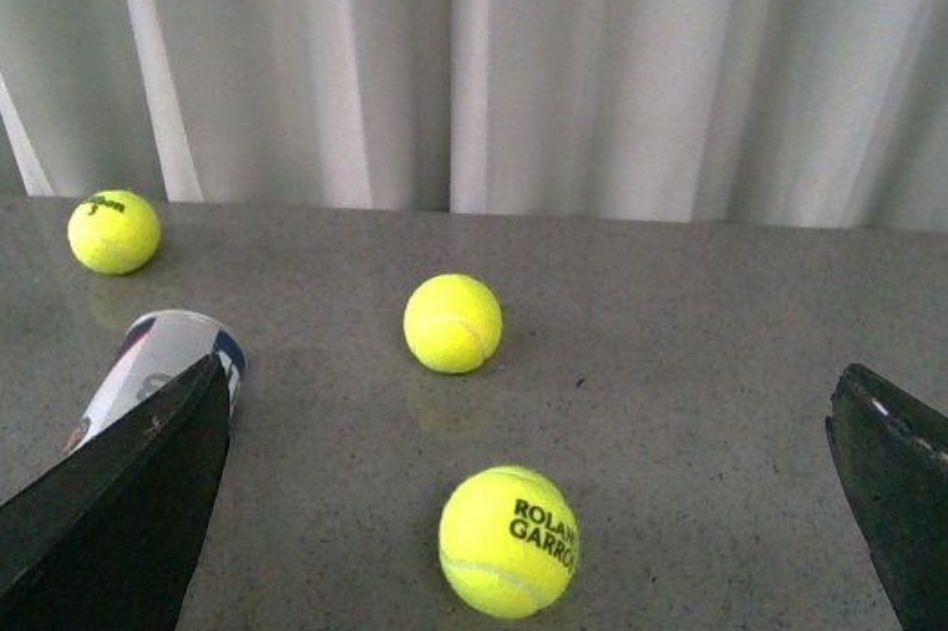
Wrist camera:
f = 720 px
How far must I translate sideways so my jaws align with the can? 17.8 cm left
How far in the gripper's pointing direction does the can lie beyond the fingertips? 24.8 cm
